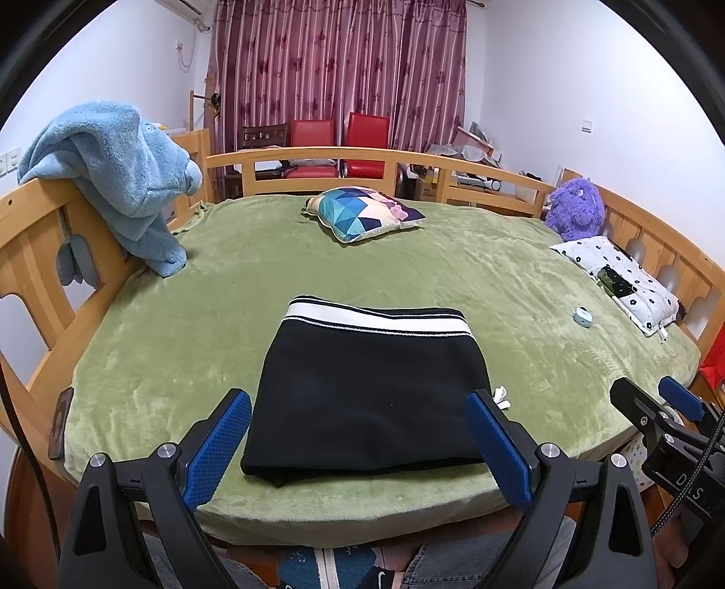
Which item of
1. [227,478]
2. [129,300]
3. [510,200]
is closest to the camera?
[227,478]

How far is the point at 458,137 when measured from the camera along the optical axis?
212.8cm

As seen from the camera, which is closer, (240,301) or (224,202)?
(240,301)

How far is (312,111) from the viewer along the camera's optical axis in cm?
192.7

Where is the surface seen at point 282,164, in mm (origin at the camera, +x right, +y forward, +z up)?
(-572, 1834, 1142)

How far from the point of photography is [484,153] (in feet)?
6.15

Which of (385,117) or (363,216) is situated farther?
(385,117)

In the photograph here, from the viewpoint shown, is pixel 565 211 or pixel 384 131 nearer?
pixel 565 211

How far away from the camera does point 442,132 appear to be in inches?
86.45

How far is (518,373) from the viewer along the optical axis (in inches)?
17.59

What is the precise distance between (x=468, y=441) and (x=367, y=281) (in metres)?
0.45

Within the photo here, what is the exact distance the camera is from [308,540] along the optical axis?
0.32 m

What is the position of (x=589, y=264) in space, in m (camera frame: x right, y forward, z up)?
(1.001, 0.885, 0.218)

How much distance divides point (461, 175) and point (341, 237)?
1755 mm

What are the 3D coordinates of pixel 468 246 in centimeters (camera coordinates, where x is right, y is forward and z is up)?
(38.6, 90.2, 23.9)

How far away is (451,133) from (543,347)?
2561 millimetres

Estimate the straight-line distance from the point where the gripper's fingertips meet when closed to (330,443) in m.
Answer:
0.20

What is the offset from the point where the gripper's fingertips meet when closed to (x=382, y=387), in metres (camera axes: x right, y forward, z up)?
(0.032, 0.230, -0.062)

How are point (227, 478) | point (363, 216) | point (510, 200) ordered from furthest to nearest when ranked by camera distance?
point (510, 200), point (363, 216), point (227, 478)

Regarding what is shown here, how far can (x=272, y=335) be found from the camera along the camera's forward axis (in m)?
0.49

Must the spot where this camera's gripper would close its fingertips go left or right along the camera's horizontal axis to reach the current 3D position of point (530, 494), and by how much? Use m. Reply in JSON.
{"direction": "right", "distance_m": 0.054}

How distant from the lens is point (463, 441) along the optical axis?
295mm

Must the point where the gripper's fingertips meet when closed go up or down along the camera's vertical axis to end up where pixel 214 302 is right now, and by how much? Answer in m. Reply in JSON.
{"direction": "up", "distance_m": 0.063}

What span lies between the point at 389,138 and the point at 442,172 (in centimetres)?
138.3

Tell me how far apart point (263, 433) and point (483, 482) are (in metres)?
0.29

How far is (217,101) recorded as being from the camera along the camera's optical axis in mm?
1707

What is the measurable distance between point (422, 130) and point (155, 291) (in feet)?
8.48
